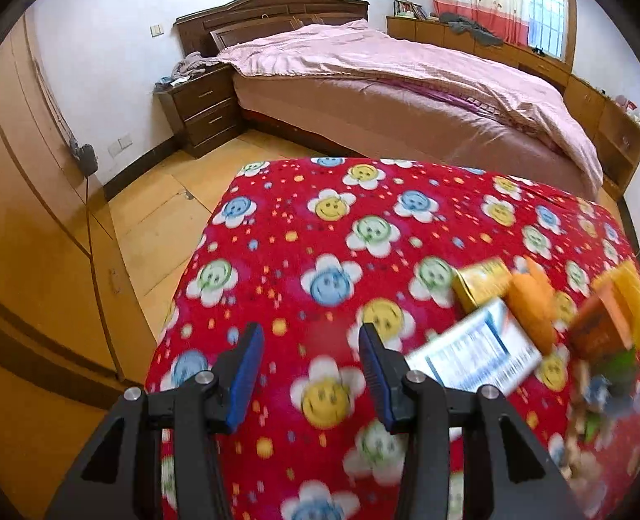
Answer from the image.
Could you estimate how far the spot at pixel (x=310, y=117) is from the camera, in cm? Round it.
108 centimetres from the camera.
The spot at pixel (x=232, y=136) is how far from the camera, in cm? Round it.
Roughly 149 centimetres.
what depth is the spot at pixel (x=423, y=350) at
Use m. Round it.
The spot at pixel (x=423, y=350) sits about 0.12 metres away.
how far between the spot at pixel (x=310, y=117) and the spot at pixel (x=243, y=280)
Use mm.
1139 millimetres or so.
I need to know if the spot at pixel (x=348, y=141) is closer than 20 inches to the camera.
No
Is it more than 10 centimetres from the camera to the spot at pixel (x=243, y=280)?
Yes
